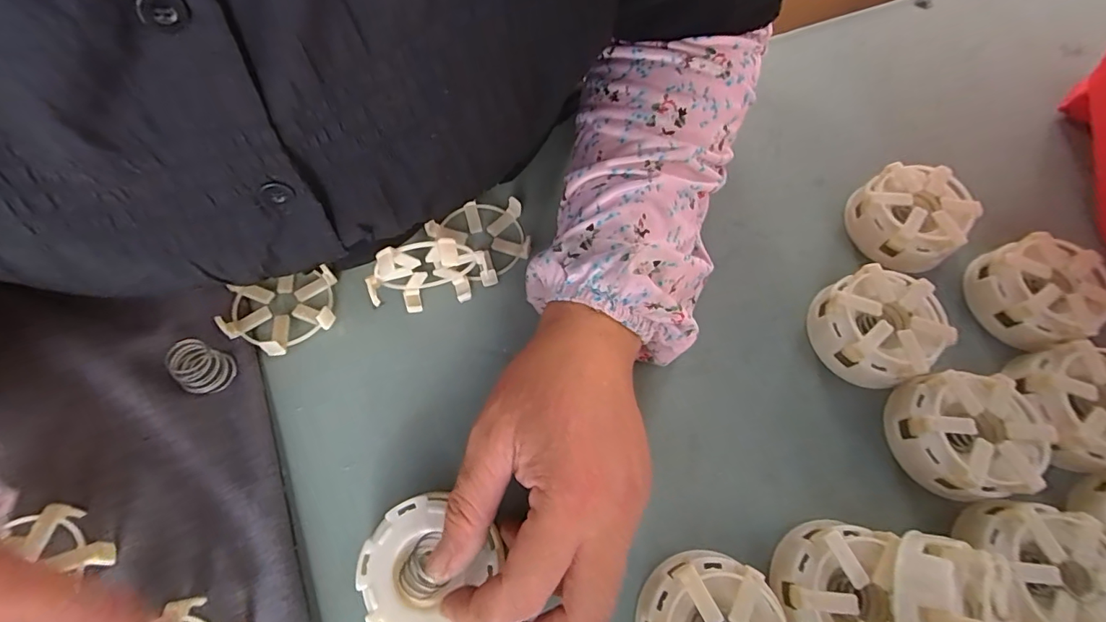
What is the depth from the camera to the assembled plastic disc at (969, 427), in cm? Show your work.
Edge pixels: (885, 435), (1057, 436)
True size parallel to the image plane ~ 9.3 cm
Size in pixels = sqrt((1057 - 885)**2 + (436 - 435)**2) = 172 px
Focal length ~ 490 px
Distance from the camera = focal length * true size / size in pixels = 490 * 9.3 / 172 = 26.5 cm
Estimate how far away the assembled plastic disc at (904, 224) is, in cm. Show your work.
Edge pixels: (863, 255), (957, 179)
True size parallel to the image plane ~ 7.8 cm
Size in pixels = sqrt((957 - 863)**2 + (255 - 179)**2) = 121 px
Distance from the camera = focal length * true size / size in pixels = 490 * 7.8 / 121 = 31.6 cm
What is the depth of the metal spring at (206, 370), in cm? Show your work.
Edge pixels: (165, 366), (237, 366)
True size parallel to the image plane ~ 3.9 cm
Size in pixels = 237 - 165 = 72 px
Distance from the camera = focal length * true size / size in pixels = 490 * 3.9 / 72 = 26.5 cm
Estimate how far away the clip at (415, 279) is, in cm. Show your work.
Edge pixels: (367, 287), (490, 262)
True size parallel to the image plane ~ 7.0 cm
Size in pixels = sqrt((490 - 367)**2 + (287 - 262)**2) = 126 px
Distance from the camera = focal length * true size / size in pixels = 490 * 7.0 / 126 = 27.2 cm
